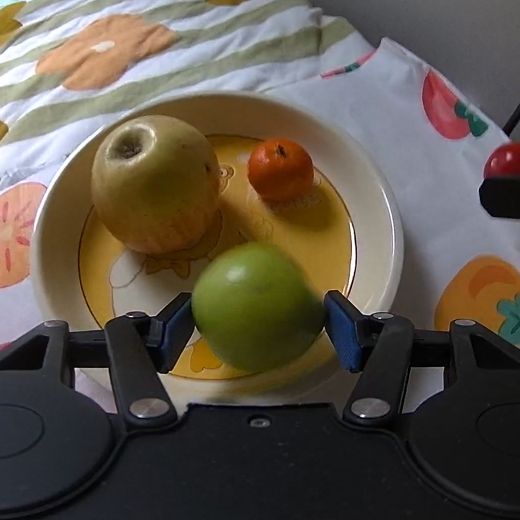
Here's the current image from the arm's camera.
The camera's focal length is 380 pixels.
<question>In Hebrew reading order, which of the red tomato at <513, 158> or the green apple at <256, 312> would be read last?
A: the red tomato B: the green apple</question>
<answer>B</answer>
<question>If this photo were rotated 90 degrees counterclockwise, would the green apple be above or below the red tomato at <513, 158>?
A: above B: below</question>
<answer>B</answer>
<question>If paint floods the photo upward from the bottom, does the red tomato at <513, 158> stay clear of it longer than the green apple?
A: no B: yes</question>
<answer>B</answer>
